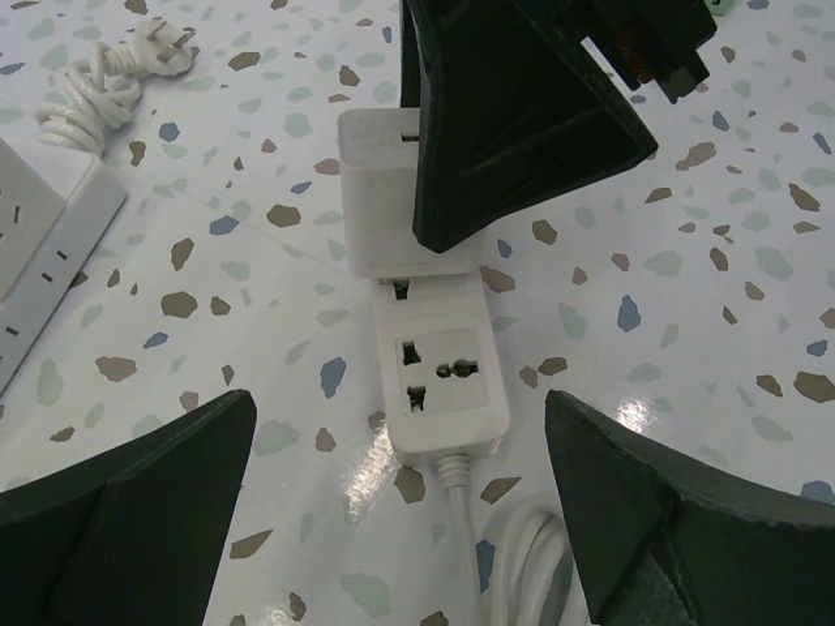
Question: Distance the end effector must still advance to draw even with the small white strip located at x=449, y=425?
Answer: roughly 1.9 cm

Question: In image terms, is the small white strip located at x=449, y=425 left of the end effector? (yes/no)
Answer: no

